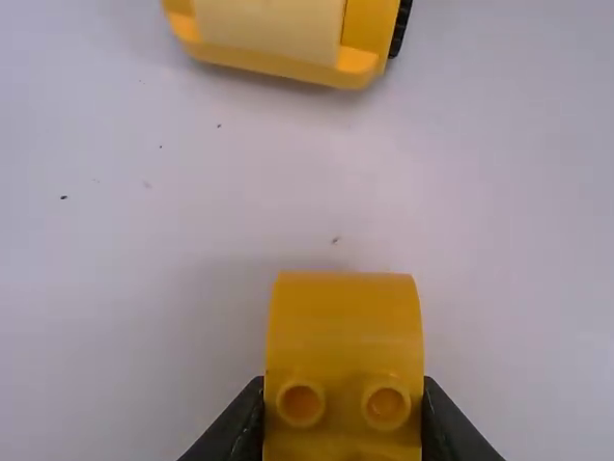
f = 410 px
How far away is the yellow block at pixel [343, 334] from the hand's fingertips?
About 22 millimetres from the yellow block at pixel [343, 334].
